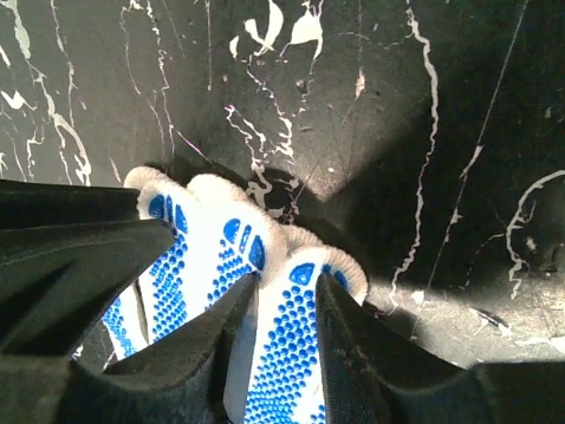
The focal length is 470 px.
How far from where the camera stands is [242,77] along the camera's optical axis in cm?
13.7

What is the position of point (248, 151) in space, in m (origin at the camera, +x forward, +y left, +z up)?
(0.149, 0.011, 0.019)

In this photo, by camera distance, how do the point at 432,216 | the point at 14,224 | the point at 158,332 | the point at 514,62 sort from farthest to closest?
the point at 158,332 > the point at 14,224 > the point at 432,216 > the point at 514,62

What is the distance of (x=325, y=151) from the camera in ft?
0.437

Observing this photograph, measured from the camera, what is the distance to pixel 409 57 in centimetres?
10.9

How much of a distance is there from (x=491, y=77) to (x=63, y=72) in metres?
0.155

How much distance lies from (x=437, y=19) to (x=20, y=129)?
194mm

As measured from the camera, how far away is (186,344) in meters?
0.085

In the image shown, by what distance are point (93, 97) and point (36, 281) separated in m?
0.074

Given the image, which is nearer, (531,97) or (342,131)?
(531,97)

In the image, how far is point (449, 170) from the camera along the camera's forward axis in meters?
0.116

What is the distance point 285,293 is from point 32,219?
86mm

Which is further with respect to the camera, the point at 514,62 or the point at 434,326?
the point at 434,326

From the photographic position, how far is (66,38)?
0.558ft

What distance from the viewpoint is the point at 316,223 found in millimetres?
148

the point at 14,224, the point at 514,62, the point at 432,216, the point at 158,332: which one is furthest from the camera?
the point at 158,332

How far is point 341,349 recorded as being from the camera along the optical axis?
87mm

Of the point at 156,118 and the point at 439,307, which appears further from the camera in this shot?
the point at 156,118

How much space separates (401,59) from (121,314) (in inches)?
6.87

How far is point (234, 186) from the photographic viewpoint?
0.156 meters

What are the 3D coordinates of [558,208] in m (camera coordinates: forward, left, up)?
(0.106, -0.064, 0.001)

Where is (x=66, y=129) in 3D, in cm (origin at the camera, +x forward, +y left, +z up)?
(19.7, 9.1, 3.5)
